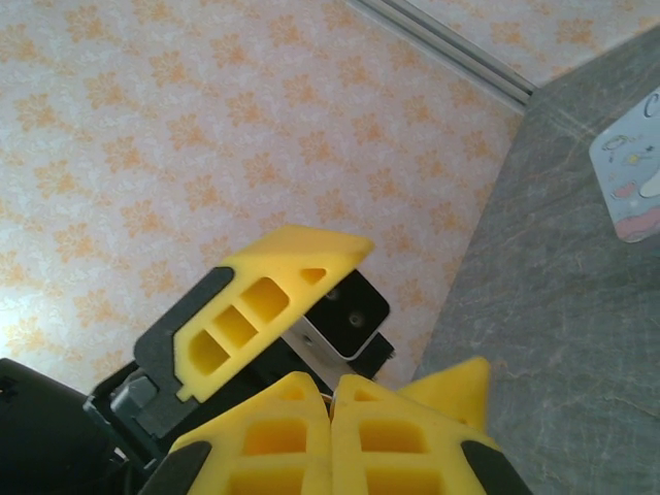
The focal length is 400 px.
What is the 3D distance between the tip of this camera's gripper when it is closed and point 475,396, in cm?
3.8

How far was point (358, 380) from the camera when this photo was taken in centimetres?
8.7

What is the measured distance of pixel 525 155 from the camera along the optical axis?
0.601 meters

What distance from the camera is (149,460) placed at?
127 mm

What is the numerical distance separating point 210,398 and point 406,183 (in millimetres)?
587

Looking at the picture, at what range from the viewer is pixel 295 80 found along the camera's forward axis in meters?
0.636

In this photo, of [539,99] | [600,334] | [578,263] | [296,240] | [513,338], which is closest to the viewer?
[296,240]

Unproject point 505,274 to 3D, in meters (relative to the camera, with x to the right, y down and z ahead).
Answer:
(0.220, 0.039, 0.515)

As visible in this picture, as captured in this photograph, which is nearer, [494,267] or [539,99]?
[494,267]

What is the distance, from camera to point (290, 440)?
0.240ft

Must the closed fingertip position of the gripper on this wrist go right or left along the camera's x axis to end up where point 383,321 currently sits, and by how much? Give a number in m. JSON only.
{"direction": "right", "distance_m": 0.025}

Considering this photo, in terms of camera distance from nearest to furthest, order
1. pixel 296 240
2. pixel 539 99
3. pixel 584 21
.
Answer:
pixel 296 240 → pixel 584 21 → pixel 539 99

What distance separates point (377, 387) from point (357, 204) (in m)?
0.582

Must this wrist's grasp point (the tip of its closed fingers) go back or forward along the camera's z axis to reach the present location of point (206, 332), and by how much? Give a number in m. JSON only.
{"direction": "forward", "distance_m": 0.019}

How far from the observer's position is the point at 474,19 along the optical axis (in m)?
0.619

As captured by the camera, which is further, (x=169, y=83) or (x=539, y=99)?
(x=539, y=99)

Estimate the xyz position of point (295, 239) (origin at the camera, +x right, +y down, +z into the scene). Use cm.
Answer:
(-1.1, -0.1, 11.4)

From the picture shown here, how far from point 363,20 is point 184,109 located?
0.326 meters

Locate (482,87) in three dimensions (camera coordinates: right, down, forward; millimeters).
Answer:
(259, -275, 702)

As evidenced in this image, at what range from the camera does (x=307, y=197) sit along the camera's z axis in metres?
0.639

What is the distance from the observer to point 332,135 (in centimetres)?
64.8

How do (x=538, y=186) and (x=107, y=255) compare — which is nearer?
(x=538, y=186)

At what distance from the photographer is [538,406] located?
0.380 m

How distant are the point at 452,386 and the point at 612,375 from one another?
0.296 m

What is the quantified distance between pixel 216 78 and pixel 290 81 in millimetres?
113

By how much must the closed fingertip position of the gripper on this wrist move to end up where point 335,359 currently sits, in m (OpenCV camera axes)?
(0.000, 0.021, 0.103)

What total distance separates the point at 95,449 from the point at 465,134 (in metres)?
0.685
